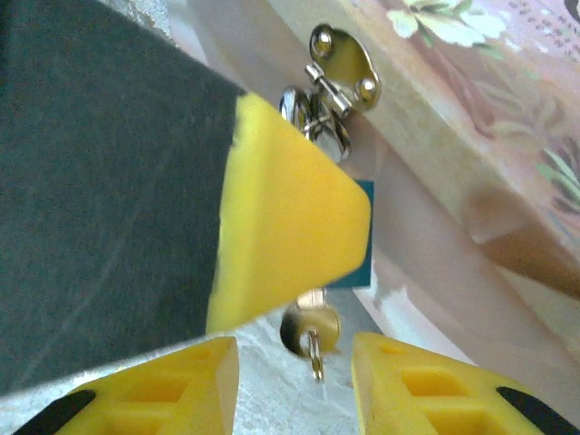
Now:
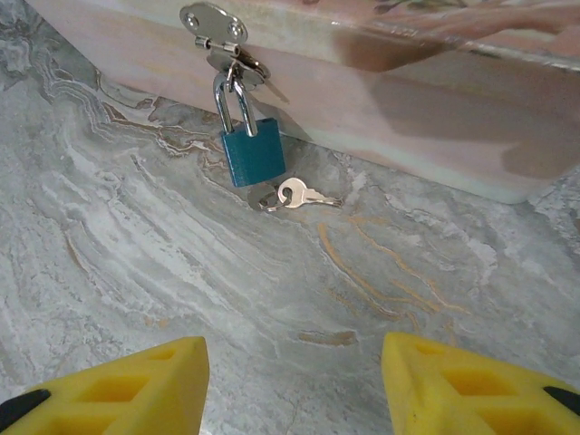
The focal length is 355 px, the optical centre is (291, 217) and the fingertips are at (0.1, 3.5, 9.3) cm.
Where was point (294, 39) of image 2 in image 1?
[426, 153]
